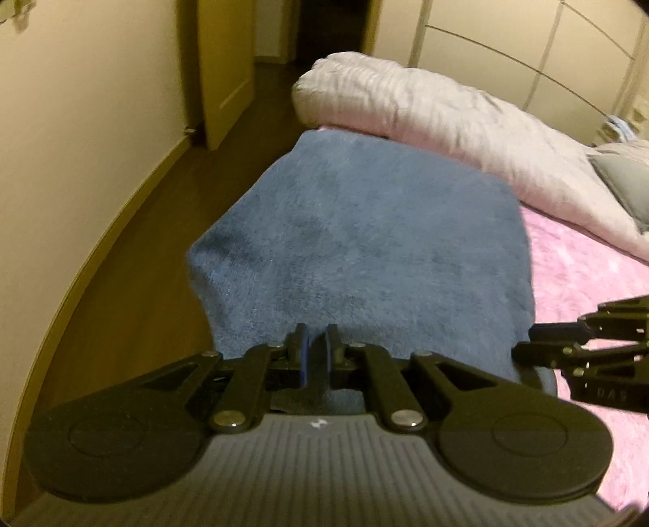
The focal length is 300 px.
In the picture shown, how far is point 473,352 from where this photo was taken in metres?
0.174

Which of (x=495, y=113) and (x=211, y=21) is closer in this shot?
(x=495, y=113)

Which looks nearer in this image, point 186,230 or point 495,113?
point 495,113

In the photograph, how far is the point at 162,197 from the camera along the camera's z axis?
1.453m

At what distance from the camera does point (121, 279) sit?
113.7cm

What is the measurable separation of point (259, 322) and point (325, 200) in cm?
11.0

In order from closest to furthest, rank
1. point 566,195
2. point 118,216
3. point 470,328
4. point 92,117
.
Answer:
point 470,328 → point 566,195 → point 92,117 → point 118,216

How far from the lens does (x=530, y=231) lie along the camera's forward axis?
64.5 centimetres

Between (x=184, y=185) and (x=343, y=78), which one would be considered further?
(x=184, y=185)

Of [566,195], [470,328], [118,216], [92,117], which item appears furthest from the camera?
[118,216]

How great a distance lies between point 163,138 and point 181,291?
94.3 cm

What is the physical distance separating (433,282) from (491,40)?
2139mm

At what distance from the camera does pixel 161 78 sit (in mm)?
1223

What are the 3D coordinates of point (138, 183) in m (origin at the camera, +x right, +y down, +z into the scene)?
(-0.978, -0.432, 1.341)

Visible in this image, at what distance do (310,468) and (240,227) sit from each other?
0.569 feet

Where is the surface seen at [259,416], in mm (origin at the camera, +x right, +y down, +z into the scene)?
(-16, 37, 66)

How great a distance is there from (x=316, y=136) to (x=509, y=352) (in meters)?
0.256

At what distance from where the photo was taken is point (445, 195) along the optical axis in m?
0.257

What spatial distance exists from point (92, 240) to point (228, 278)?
4.343 ft

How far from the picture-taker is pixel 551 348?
16.0cm

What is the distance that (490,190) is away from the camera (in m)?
0.278

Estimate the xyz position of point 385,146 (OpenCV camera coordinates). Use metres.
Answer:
(0.063, -0.122, 0.292)

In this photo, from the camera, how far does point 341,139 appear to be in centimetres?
28.4
